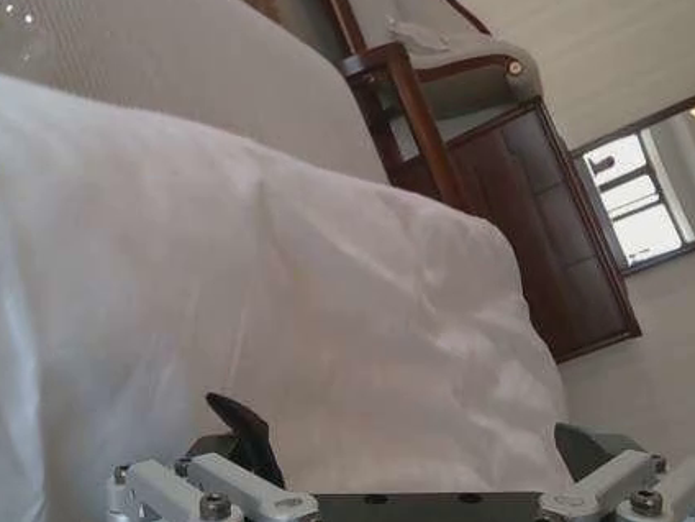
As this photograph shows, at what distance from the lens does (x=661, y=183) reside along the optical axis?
123.35 inches

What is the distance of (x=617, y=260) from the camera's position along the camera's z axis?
3.209m

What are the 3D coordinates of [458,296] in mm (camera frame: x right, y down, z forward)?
(141, 45, 815)

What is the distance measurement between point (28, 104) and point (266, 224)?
0.131 meters

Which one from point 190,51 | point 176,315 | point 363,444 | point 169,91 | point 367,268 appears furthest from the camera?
point 190,51

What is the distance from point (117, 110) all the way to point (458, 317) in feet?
1.870

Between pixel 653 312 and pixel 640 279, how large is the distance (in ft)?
0.584

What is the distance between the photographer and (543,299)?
290.6 centimetres

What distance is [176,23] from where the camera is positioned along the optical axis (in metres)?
0.834

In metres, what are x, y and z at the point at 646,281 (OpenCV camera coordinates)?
(1.511, 0.104, 3.194)

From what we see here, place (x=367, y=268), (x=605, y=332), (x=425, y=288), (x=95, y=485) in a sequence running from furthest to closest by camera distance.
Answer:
(x=605, y=332) → (x=425, y=288) → (x=367, y=268) → (x=95, y=485)

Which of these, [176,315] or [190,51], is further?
[190,51]

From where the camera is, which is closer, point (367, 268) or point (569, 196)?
point (367, 268)

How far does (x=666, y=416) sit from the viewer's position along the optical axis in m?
3.174

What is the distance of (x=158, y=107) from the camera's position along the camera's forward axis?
712 millimetres

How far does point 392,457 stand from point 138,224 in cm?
27.7

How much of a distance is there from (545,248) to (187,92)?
93.71 inches

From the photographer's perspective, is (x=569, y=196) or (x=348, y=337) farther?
(x=569, y=196)

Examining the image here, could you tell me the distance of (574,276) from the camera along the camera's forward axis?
2861mm

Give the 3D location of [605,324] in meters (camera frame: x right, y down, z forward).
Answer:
(1.150, 0.282, 2.819)

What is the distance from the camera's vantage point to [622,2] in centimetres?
319.5

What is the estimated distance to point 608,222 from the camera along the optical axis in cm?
321.9

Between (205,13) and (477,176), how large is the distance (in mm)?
2205
